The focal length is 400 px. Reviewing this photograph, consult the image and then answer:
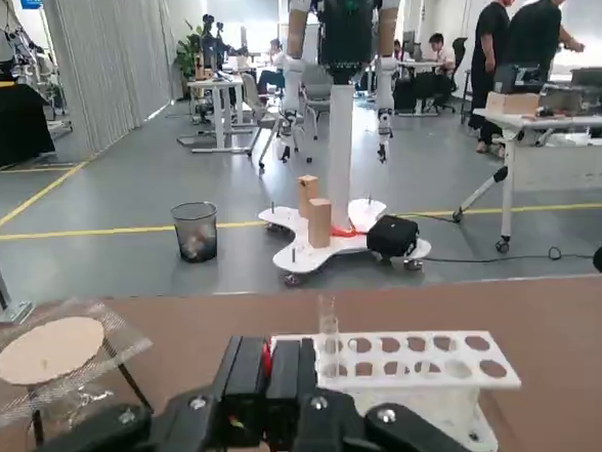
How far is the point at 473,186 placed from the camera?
337.9 centimetres

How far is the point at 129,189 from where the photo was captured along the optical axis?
3359 mm

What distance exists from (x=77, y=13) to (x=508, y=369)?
5063 mm

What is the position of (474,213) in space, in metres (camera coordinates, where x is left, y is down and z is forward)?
(-1.233, -0.087, 2.821)

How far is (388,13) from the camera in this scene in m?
1.873

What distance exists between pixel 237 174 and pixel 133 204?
1013 millimetres

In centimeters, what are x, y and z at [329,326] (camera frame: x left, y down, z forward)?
(-2.6, 9.3, 36.5)

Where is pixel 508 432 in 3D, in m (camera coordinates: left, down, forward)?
(-0.215, 0.213, 0.405)

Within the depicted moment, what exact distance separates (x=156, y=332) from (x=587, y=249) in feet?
8.502

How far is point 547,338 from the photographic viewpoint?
21.04 inches

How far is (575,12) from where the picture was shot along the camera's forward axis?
16.578 ft

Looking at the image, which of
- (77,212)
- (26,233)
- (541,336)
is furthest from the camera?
(77,212)

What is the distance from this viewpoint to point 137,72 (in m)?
6.037

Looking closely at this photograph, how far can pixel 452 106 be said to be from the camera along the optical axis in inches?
279.52

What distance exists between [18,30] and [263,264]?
16.136 feet

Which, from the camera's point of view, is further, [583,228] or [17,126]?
[17,126]

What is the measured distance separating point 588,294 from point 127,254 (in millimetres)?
2240

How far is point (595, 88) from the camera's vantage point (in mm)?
2118

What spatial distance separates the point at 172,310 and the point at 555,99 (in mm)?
2398

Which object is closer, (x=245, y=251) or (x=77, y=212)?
(x=245, y=251)

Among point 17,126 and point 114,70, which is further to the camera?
point 114,70

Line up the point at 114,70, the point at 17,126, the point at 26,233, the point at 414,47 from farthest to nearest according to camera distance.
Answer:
1. the point at 414,47
2. the point at 114,70
3. the point at 17,126
4. the point at 26,233

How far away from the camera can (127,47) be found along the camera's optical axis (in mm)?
5619
